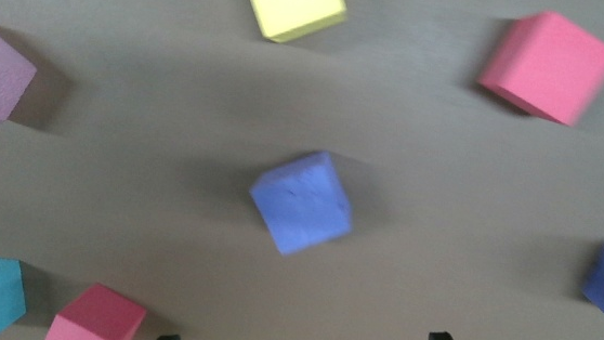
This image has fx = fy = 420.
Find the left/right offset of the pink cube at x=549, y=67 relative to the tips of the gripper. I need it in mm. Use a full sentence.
To be in line with the pink cube at x=549, y=67, the fingertips should slide 165 millimeters right.

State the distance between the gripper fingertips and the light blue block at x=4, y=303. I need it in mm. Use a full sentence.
The light blue block at x=4, y=303 lies roughly 397 millimeters from the fingertips.

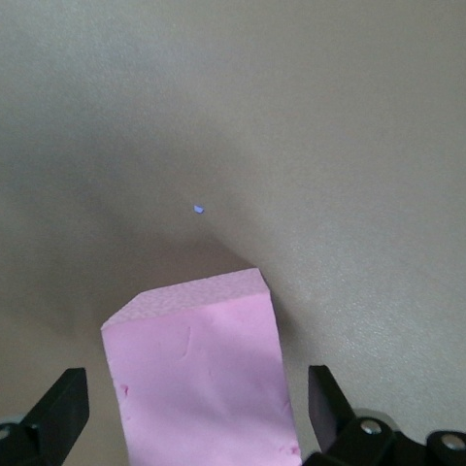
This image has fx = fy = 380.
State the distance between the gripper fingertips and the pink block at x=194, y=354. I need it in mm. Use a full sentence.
The pink block at x=194, y=354 lies roughly 40 millimeters from the fingertips.

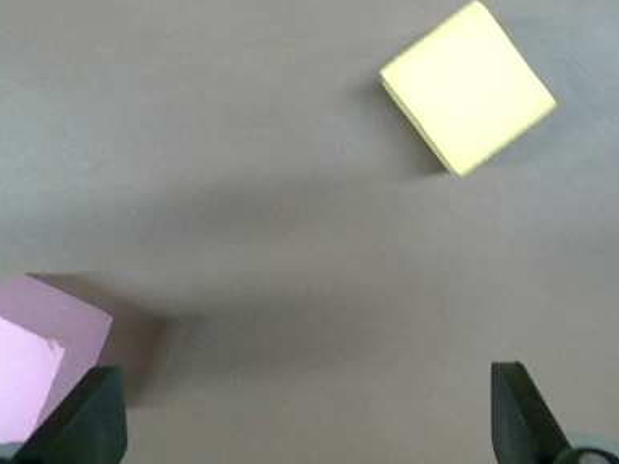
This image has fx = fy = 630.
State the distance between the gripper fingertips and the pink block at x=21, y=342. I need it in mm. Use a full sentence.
The pink block at x=21, y=342 lies roughly 224 millimeters from the fingertips.

